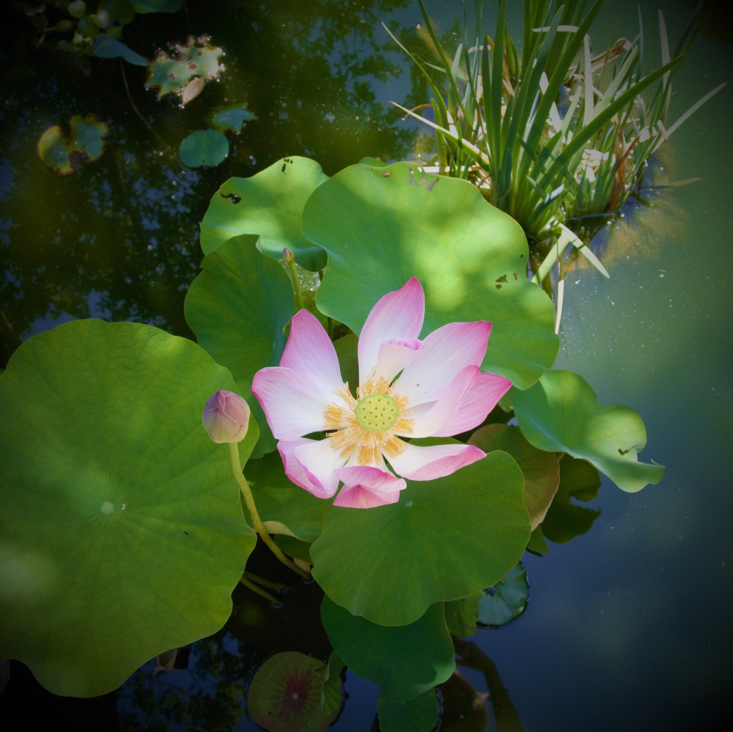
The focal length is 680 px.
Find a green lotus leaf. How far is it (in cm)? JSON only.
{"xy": [432, 252], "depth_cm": 64.6}
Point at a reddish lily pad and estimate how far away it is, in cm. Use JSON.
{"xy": [528, 463], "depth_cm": 65.2}
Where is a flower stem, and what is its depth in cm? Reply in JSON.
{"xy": [257, 515], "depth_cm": 57.3}
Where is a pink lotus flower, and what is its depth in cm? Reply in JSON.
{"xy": [380, 400], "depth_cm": 58.4}
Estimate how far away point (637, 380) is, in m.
0.784
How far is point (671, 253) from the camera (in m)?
0.867
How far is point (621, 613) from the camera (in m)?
0.675
